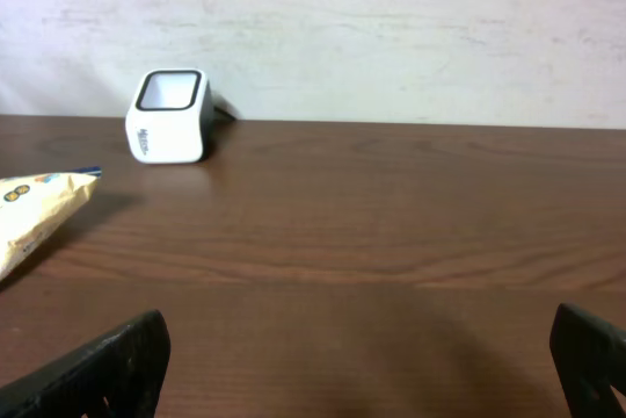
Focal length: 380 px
Is the packet leftwards compared to the claw? Answer: Yes
Is the packet beyond where the jaws end up after a 100 millimetres advance along their pointing direction? Answer: Yes
